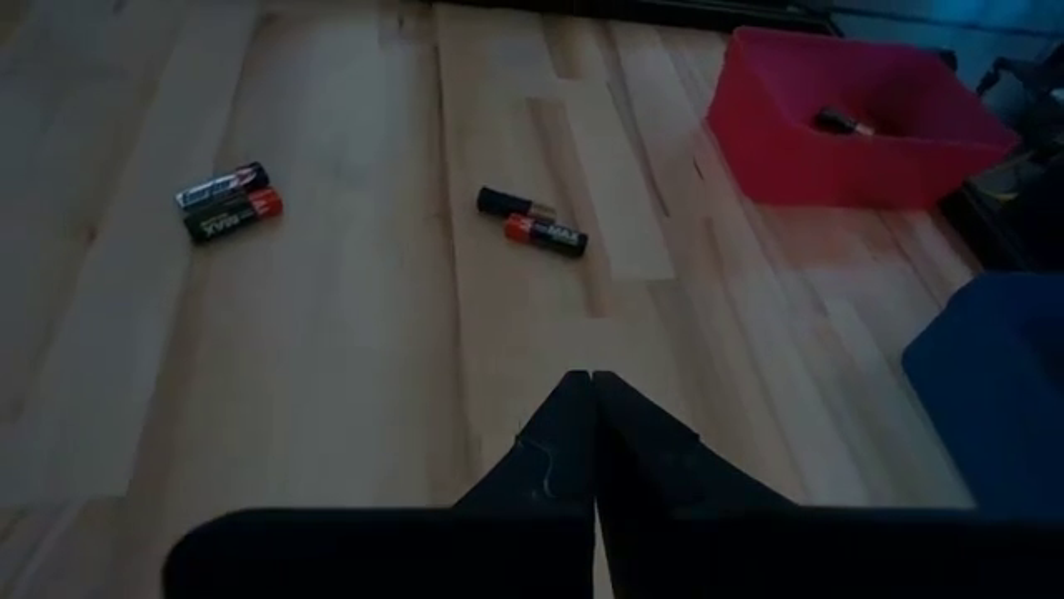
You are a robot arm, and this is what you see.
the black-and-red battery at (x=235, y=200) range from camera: 29 cm
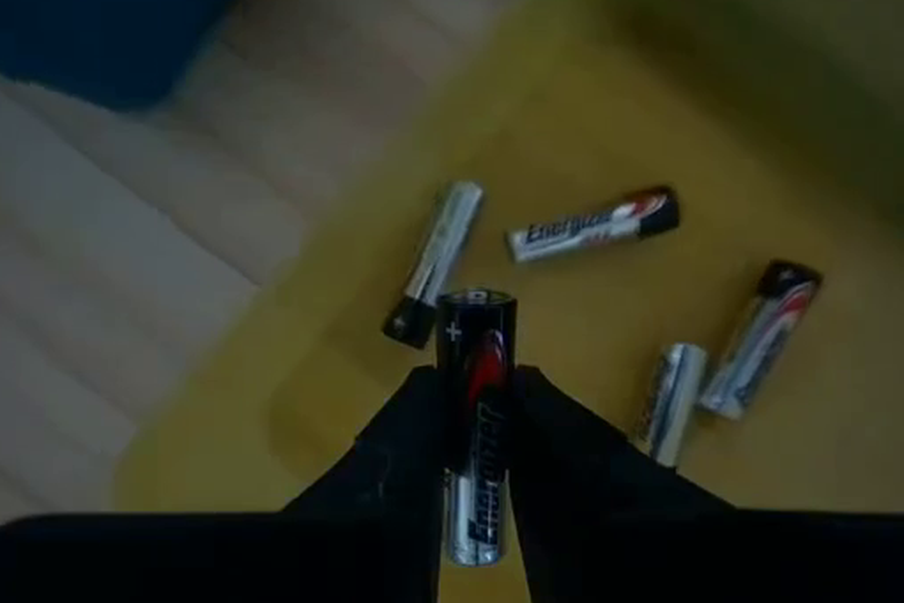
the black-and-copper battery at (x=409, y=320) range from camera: 17 cm
